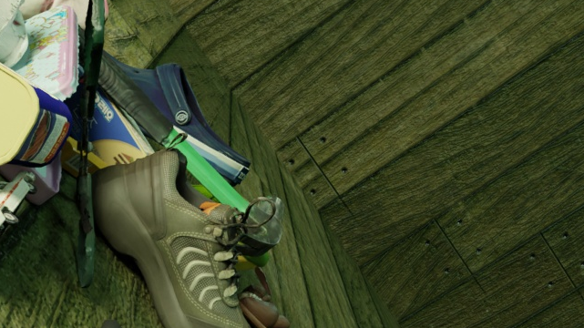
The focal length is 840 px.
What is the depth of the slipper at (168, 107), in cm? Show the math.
Opposite edges: (105, 52), (238, 185)
Actual size parallel to the image plane ≈ 22.4 cm
Size in pixels = √((238 − 105)² + (185 − 52)²) = 188 px
Distance = focal length × actual size ÷ size in pixels = 840 × 22.4 ÷ 188 = 100.1 cm
